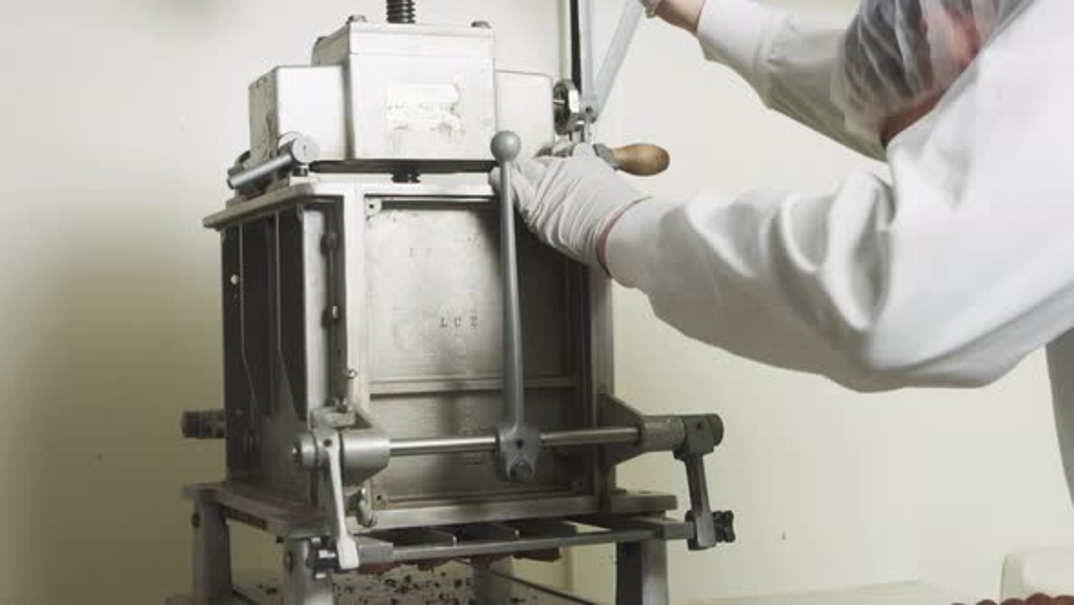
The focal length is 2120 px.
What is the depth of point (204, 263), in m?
3.249
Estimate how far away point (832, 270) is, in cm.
204.7
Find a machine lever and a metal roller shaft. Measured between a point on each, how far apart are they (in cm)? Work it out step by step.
Machine lever: at (514, 390), depth ≈ 234.1 cm
Metal roller shaft: at (492, 441), depth ≈ 231.4 cm
Gap across the image ≈ 5.9 cm
Depth gap = 234.1 − 231.4 = 2.7 cm
Straight-line distance = √(gap across the image² + depth gap²) = √(5.9² + 2.7²) = 6.5 cm
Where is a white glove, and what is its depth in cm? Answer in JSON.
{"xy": [570, 201], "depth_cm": 236.9}
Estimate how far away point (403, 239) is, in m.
2.409
